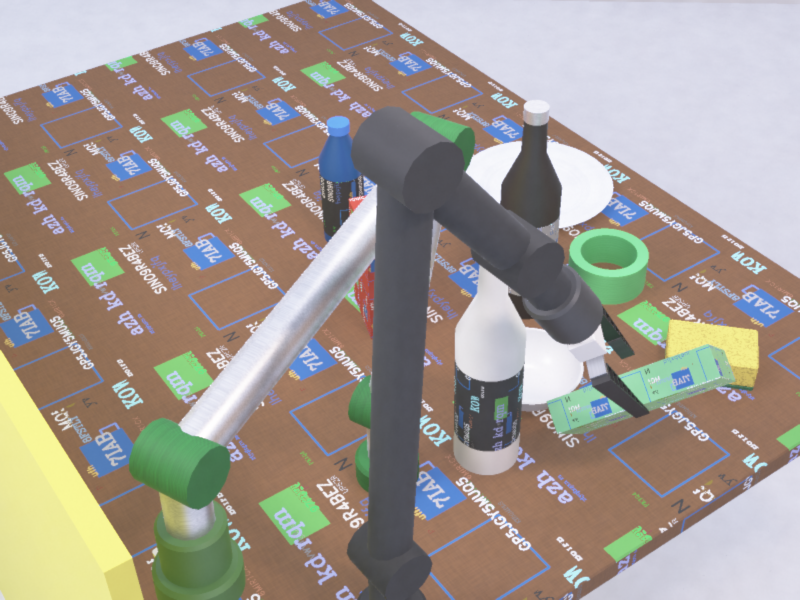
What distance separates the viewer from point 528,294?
1000 mm

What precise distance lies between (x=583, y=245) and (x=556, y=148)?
289 millimetres

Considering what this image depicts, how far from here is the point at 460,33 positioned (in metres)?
3.872

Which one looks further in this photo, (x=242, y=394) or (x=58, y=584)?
(x=58, y=584)

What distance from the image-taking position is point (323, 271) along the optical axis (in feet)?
3.355

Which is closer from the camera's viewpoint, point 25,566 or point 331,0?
point 25,566

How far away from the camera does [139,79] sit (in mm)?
2026

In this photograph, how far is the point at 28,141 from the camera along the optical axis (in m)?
1.879

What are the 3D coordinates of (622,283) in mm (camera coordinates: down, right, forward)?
(-22, 293, 1519)

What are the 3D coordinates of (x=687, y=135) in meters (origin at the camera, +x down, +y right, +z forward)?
(-0.481, 0.840, 3.366)

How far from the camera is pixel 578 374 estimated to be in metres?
1.393

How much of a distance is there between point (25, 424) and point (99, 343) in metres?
0.668

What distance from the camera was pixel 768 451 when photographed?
1338mm

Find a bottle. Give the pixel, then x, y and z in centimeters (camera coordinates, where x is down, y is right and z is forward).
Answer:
(488,380), at (8.5, 9.4, 122.1)

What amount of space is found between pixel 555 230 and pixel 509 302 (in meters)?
0.280

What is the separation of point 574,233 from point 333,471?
553 mm

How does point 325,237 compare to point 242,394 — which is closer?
point 242,394

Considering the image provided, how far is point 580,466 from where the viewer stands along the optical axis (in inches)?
52.21
